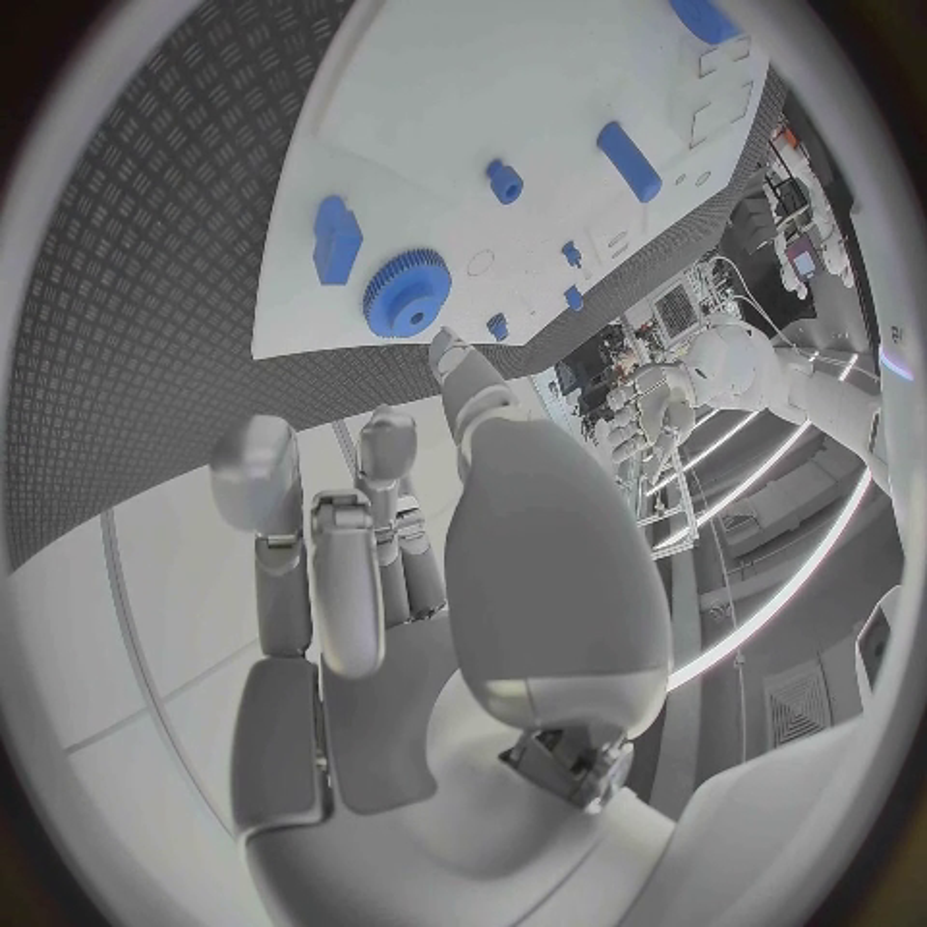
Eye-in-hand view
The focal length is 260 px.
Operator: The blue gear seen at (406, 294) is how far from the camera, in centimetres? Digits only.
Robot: 14.5
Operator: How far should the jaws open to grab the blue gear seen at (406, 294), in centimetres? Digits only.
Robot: 5.7
